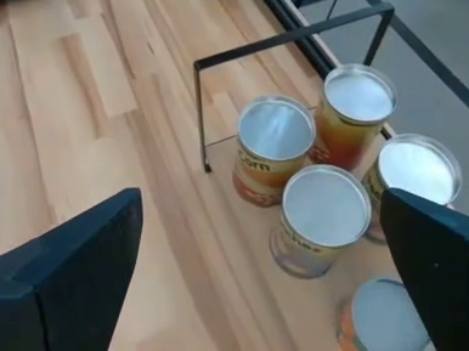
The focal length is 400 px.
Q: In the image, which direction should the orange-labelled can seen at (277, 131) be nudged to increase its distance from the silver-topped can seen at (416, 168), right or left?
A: left
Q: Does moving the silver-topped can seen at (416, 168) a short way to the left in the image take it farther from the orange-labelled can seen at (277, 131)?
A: no
